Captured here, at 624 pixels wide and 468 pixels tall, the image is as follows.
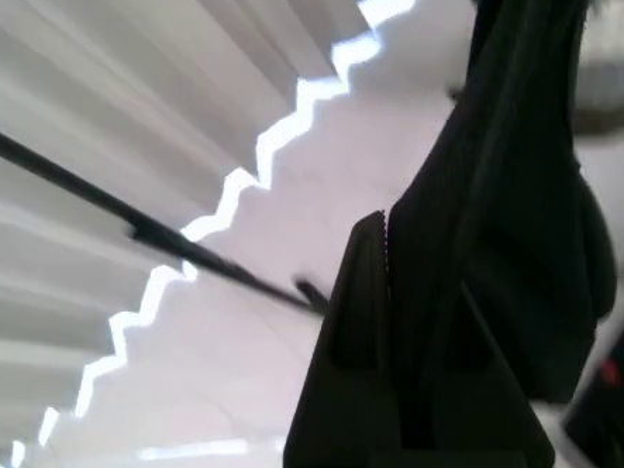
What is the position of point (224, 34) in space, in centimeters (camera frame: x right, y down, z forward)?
(-21.9, -50.5, 118.8)

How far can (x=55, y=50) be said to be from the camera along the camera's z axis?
95.4cm

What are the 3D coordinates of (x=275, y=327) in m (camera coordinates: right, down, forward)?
(-0.102, 0.269, 1.323)

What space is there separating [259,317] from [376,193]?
0.498m

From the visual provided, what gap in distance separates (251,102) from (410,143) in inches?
19.07

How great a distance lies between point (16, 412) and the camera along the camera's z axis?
53.64 inches

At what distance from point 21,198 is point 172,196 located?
376mm

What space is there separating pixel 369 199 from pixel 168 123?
58.4 cm

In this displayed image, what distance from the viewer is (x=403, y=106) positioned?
1.412 metres

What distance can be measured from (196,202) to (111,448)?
2.499 feet

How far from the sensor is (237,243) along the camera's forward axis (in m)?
1.456

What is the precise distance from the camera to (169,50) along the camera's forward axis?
1123mm

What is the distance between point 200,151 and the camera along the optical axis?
4.380 feet

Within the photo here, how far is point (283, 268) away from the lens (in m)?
1.375

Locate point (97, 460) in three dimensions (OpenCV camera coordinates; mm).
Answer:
(-621, 661, 1374)

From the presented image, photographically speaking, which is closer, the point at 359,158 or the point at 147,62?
the point at 147,62

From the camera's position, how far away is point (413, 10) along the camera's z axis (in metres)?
1.513

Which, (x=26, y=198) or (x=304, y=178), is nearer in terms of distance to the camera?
(x=26, y=198)

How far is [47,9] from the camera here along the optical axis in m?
0.907

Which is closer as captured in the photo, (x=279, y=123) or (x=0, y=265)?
(x=0, y=265)

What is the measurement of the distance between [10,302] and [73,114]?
1.629ft
